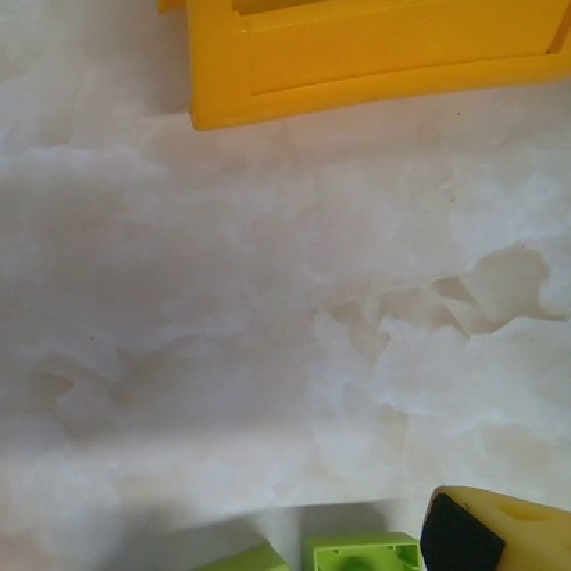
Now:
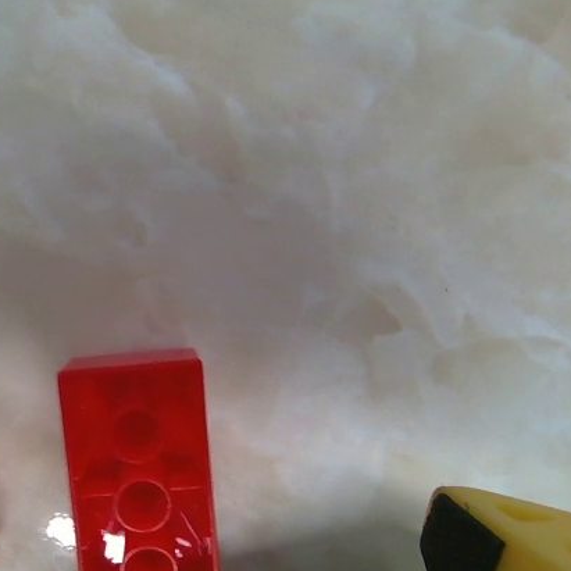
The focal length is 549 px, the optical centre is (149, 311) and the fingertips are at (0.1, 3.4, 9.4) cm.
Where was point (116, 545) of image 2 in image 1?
out of view
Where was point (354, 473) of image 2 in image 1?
[97, 510]
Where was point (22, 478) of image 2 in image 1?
out of view
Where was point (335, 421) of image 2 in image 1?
[61, 478]
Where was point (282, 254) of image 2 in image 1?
out of view
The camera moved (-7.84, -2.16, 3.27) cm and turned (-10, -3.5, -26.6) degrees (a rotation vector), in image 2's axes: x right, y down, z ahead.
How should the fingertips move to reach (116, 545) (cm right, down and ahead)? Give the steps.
Same point in image 1: out of view, so can't triangulate
Depth: about 12.3 cm
Right of the camera = (x - centre x) * depth / focal length = (116 - 149) * 12.3 / 549 = -0.7 cm
Down from the camera = (y - centre y) * depth / focal length = (545 - 311) * 12.3 / 549 = 5.2 cm
From the fingertips = (right, down, depth) - fingertips = (-0.7, 5.2, 12.3) - (0.1, 3.4, 9.4) = (-0.8, 1.8, 2.9) cm
Would closing now pinch that exact spot? no
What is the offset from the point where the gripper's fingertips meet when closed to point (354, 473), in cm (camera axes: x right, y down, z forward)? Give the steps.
Same point in image 1: (97, 510)
Lens distortion: small
With the camera's turn undone = (97, 510) rotated by (10, 3.5, 26.6) degrees = (73, 375)
Parallax in x = 73 - 354 = -281 px
Pixels from centre = 73 - 149 = -76 px
Depth = (focal length * move right - pixels from centre * move ahead) / parallax = (549 * (-7.84) - (-76) * 3.27) / (-281) = (-4304.16 - (-248.52)) / (-281) = -4055.64 / (-281) = 14.4 cm
Right of the camera = (x - centre x) * depth / focal length = (354 - 149) * 14.4 / 549 = 5.4 cm
Down from the camera = (y - centre y) * depth / focal length = (473 - 311) * 14.4 / 549 = 4.2 cm
From the fingertips = (right, down, depth) - fingertips = (5.4, 4.2, 14.4) - (0.1, 3.4, 9.4) = (5.3, 0.8, 5.0) cm
Would closing now pinch that exact spot? no
